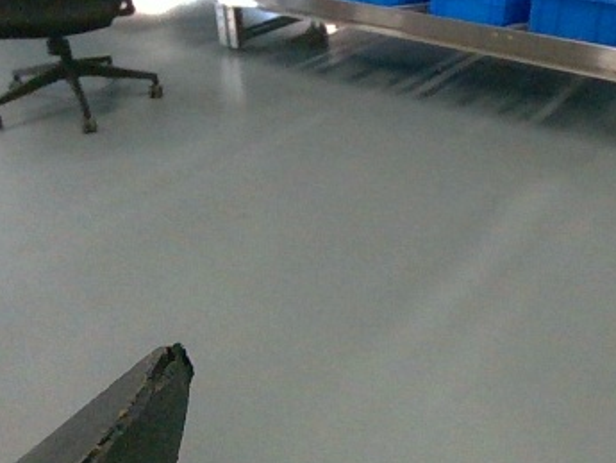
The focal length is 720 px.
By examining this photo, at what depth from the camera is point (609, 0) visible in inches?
83.60

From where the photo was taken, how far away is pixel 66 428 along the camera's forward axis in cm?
8.3

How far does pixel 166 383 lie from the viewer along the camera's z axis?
94 millimetres

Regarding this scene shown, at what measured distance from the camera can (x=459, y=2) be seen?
2.514 meters
